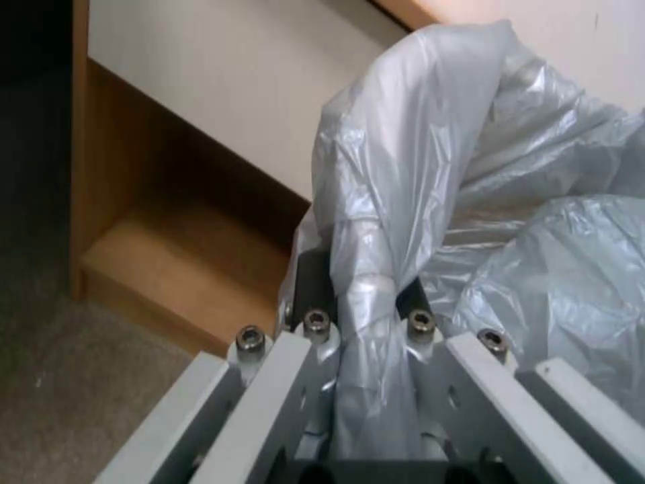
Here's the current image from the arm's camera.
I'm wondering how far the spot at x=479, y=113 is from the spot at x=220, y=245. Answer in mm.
486
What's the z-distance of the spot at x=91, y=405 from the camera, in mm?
391
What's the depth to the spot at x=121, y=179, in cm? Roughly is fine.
45
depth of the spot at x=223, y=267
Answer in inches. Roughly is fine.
21
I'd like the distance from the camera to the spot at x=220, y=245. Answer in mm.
552
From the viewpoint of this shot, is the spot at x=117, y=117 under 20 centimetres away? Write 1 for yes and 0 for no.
0
